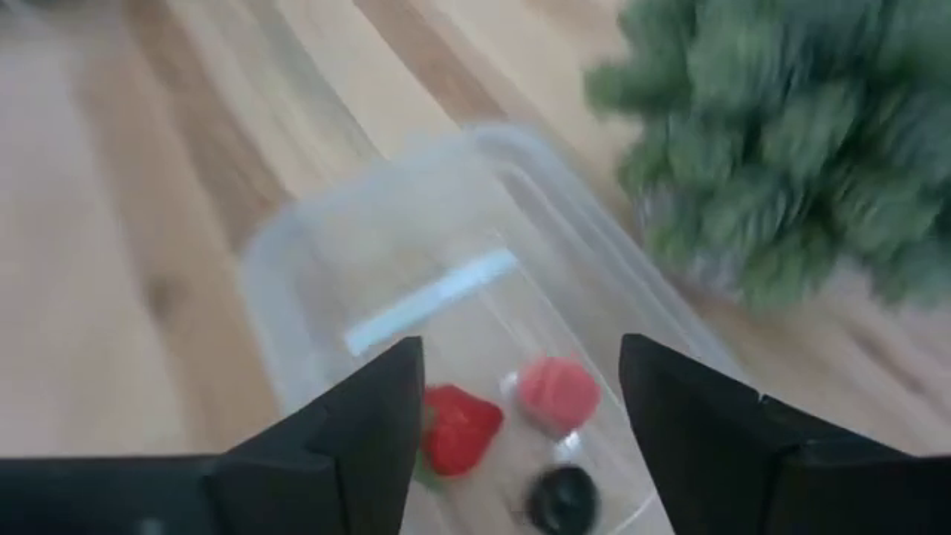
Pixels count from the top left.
<question>Left or right: which way must the jaws travel to line up with the tupperware seen at column 446, row 254?</question>
<answer>For the tupperware seen at column 446, row 254, it's left.</answer>
<question>Robot, how far forward along the tool axis is the tupperware seen at column 446, row 254 from your fingertips, in inches?</question>
<answer>Approximately 4.8 in.</answer>
